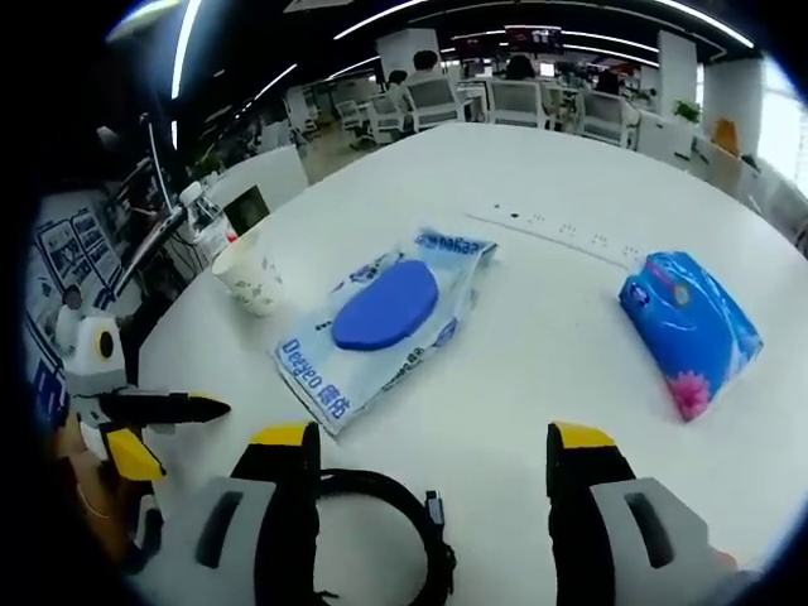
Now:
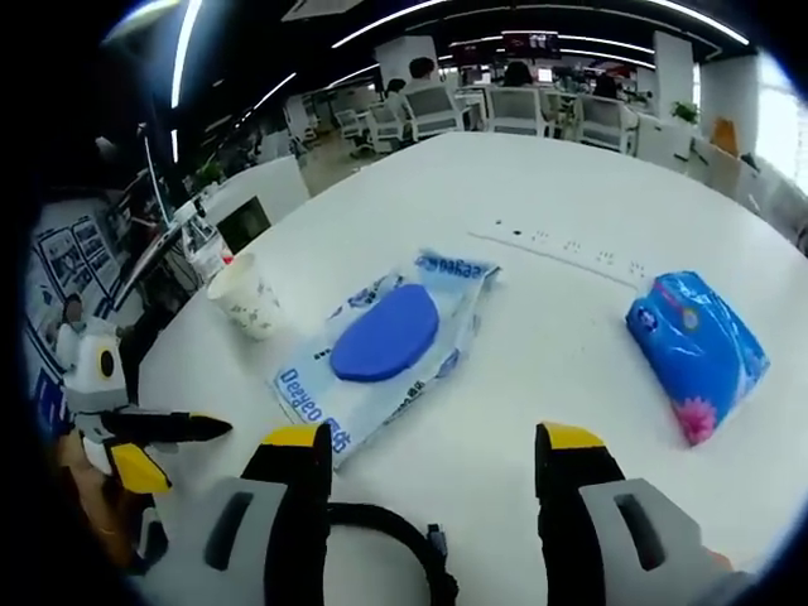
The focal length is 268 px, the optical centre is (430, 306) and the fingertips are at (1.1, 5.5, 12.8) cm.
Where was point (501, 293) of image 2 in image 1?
[498, 270]
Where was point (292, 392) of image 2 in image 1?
[293, 361]
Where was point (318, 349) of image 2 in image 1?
[320, 321]
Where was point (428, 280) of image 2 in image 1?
[428, 257]
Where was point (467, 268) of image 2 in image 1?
[466, 245]
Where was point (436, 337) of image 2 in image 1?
[435, 308]
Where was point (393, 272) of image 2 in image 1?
[394, 249]
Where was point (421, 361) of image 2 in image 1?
[419, 330]
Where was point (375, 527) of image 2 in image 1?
[373, 494]
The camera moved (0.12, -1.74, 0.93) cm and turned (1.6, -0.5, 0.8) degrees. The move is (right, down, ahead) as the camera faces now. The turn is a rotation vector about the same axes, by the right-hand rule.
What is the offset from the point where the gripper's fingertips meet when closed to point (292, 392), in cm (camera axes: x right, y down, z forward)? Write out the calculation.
Same point in image 1: (293, 361)
Lens distortion: too large to triangulate
Estimated depth ≈ 19.6 cm
Right of the camera ≈ -11.7 cm
Down from the camera ≈ 7.3 cm
Offset = (right, down, depth) - fingertips = (-11.7, 7.3, 19.6) - (1.1, 5.5, 12.8) = (-12.8, 1.8, 6.8) cm
Would the fingertips close on that exact spot? no
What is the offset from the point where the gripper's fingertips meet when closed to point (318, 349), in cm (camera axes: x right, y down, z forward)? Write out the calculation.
Same point in image 1: (320, 321)
Lens distortion: too large to triangulate
Estimated depth ≈ 23.3 cm
Right of the camera ≈ -10.5 cm
Down from the camera ≈ 4.0 cm
Offset = (right, down, depth) - fingertips = (-10.5, 4.0, 23.3) - (1.1, 5.5, 12.8) = (-11.6, -1.5, 10.5) cm
Would the fingertips close on that exact spot? no
